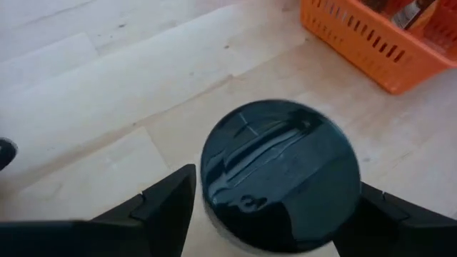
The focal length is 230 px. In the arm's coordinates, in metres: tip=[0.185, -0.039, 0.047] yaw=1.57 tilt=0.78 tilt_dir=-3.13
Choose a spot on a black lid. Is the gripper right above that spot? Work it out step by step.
Black lid: pixel (281, 175)
Going straight down, the gripper lands at: (251, 171)
Gap right in the picture ~ 0.006 m
Gap up in the picture ~ -0.011 m
Picture right, in the arm's axes = (cos(yaw), sin(yaw)) = (cos(1.57), sin(1.57)) = (0.001, 1.000)
Picture up, in the arm's axes = (-sin(yaw), cos(yaw)) = (-1.000, 0.001)
Move = gap right * picture right + gap up * picture up = 0.006 * (0.001, 1.000) + (-0.011) * (-1.000, 0.001) = (0.011, 0.006) m
Goal = tip + move = (0.185, -0.039) + (0.011, 0.006) = (0.196, -0.033) m
Length of the move = sqrt(0.011**2 + 0.006**2) = 0.013 m
Lined up (within 0.02 m)? 0.013 < 0.02, so yes
